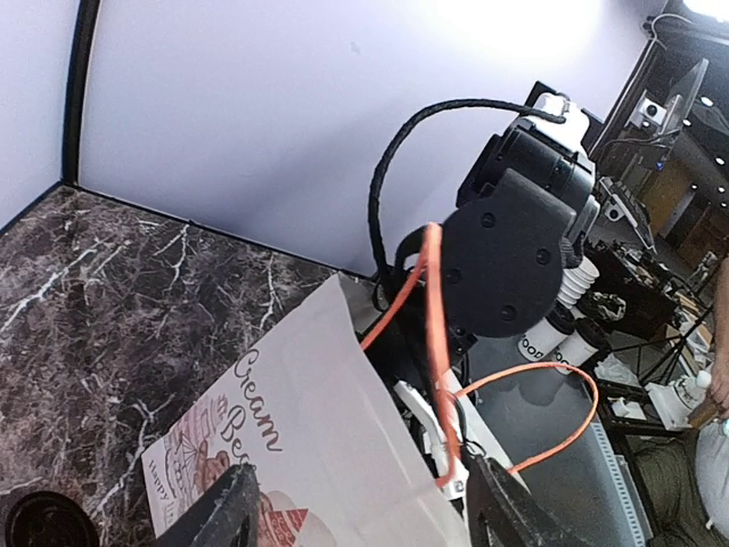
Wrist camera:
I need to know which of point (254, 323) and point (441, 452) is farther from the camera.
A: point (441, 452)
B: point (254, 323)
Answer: B
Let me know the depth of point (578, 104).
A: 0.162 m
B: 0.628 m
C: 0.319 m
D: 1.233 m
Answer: B
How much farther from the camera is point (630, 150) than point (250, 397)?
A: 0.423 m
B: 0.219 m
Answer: A
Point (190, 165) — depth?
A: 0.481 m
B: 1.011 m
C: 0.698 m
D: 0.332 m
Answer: C
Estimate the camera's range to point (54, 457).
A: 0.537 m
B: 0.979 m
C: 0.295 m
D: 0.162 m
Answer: C
